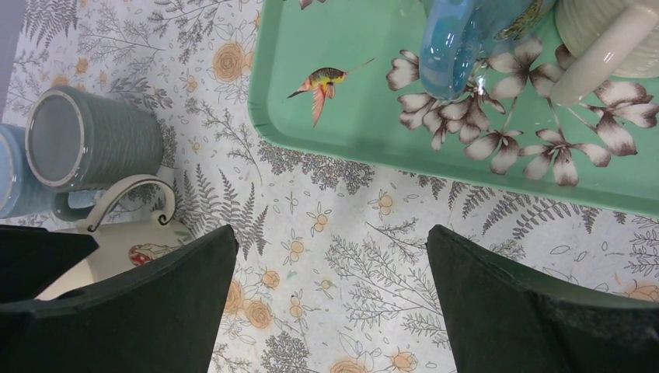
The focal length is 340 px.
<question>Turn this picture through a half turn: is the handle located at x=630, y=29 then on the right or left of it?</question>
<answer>left</answer>
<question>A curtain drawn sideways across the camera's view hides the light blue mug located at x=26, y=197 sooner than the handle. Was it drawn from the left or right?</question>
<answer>left</answer>
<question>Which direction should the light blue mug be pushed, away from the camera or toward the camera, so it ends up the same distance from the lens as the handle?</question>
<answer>toward the camera</answer>
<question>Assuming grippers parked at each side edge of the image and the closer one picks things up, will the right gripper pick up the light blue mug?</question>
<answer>no</answer>
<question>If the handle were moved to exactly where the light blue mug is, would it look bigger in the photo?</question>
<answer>no</answer>
